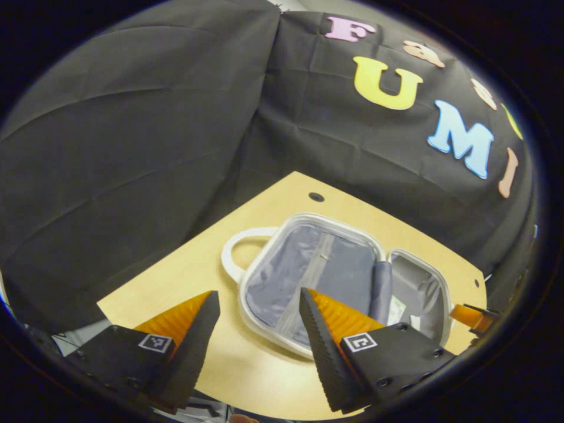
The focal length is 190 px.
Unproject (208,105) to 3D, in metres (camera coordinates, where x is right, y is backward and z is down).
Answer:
(-0.335, -0.729, -0.593)

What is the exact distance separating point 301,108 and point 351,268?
0.939m

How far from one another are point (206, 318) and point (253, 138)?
3.842ft

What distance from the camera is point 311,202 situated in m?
0.621

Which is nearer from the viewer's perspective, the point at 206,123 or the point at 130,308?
the point at 130,308

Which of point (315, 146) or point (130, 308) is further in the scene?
point (315, 146)

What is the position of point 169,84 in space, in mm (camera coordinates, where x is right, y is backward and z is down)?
(-429, -490, -601)

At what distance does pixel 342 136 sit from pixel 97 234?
1.282m

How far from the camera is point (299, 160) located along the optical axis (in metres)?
1.028

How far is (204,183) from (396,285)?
1041mm

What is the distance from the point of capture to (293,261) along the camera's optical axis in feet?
1.040

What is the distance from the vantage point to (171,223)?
916mm

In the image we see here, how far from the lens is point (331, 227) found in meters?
0.413

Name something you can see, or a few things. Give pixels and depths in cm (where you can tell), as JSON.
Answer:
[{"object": "suitcase", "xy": [259, 252]}, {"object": "table", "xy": [188, 270], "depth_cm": 28.7}]

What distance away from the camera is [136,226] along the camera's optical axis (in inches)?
27.90

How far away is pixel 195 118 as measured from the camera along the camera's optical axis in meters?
0.719

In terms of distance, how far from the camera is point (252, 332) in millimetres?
223

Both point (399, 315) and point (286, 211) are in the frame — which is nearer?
point (399, 315)
